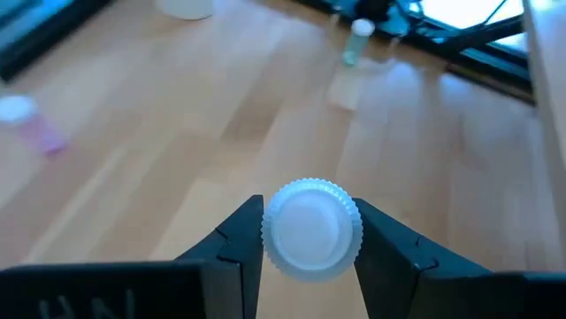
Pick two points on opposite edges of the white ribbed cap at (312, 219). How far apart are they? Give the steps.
Physical span ≈ 3.2 cm
Opposite edges: (312, 178), (312, 280)
Apparent span = 280 − 178 = 102 px
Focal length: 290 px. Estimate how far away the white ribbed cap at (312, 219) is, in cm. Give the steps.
Depth = focal length × physical span / apparent span = 290 × 3.2 / 102 = 9.1 cm
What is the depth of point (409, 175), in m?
0.350
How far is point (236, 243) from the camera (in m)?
0.069
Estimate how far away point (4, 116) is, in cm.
23.8
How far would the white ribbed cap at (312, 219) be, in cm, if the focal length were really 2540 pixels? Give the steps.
Depth = focal length × physical span / apparent span = 2540 × 3.2 / 102 = 79.7 cm
